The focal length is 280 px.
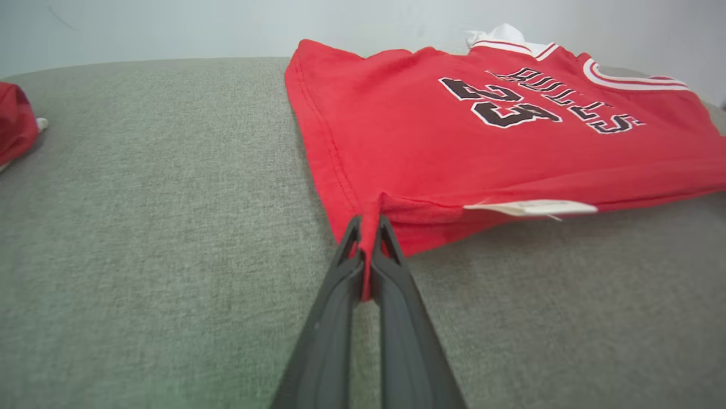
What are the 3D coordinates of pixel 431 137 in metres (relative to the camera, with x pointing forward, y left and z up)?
(0.196, -0.050, 0.056)

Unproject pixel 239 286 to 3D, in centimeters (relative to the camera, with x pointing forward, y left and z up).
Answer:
(11.9, 5.3, -3.0)

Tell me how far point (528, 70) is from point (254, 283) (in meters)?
0.357

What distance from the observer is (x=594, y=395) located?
0.358 ft

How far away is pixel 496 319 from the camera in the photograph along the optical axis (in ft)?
0.400

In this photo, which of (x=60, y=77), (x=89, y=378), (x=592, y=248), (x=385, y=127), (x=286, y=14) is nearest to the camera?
(x=89, y=378)

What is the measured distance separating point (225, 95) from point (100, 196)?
0.123m

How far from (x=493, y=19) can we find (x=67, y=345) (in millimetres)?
710

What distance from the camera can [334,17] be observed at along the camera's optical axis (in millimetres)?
464

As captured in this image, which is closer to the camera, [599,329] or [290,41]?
[599,329]

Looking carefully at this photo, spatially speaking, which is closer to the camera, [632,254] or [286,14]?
[632,254]

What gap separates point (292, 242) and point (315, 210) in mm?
22

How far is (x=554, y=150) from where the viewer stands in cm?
19.7

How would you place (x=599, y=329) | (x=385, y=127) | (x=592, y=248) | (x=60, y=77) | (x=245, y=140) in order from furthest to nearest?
(x=60, y=77) > (x=385, y=127) > (x=245, y=140) > (x=592, y=248) > (x=599, y=329)

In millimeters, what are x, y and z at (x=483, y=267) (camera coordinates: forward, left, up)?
(136, -60, -25)

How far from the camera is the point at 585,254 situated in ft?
0.485

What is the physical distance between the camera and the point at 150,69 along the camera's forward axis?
0.256 meters

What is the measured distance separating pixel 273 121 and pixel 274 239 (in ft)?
0.340

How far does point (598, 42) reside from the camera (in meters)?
0.599

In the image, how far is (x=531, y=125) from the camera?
0.715 ft

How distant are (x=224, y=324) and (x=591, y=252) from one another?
0.189 m

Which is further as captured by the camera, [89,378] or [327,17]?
[327,17]

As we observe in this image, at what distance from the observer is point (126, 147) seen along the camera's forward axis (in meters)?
0.168
